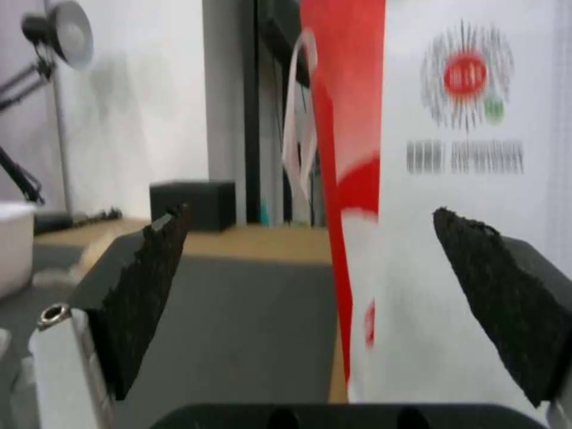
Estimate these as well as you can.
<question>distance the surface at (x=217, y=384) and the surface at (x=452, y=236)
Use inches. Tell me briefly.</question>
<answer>roughly 9.4 inches</answer>
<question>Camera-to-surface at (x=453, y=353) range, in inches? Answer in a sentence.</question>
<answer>It's roughly 6.6 inches from the lens.</answer>
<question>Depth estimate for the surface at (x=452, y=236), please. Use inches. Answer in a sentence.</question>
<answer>Its depth is about 4.3 inches.</answer>
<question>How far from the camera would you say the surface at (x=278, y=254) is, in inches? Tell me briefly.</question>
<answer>Maybe 23.8 inches.</answer>
